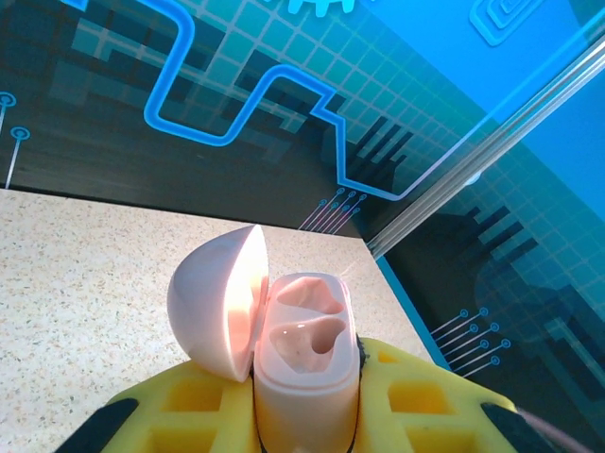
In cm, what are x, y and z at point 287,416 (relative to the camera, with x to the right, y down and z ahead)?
(-0.2, 3.2, 6.2)

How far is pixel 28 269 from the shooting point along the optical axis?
40.5cm

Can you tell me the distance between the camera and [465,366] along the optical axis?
797 millimetres

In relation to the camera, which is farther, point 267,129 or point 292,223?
point 292,223

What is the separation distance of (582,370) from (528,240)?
0.250 metres

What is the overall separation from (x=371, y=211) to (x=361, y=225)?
0.048 metres

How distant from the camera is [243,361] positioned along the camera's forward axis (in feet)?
0.219

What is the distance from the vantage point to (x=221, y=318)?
0.200 feet

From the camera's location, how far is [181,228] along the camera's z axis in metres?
0.586

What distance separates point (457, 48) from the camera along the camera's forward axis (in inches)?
22.27

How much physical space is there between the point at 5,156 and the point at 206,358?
19.64 inches

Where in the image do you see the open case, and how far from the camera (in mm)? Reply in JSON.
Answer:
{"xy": [303, 364], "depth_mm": 71}

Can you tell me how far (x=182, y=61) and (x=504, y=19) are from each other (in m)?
0.483

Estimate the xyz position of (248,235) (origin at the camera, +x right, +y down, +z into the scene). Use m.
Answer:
(-0.012, 0.002, 0.083)

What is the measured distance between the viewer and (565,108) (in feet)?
2.348

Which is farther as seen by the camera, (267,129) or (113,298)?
(267,129)

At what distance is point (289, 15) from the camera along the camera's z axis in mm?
429

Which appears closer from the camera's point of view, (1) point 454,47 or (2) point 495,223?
(1) point 454,47
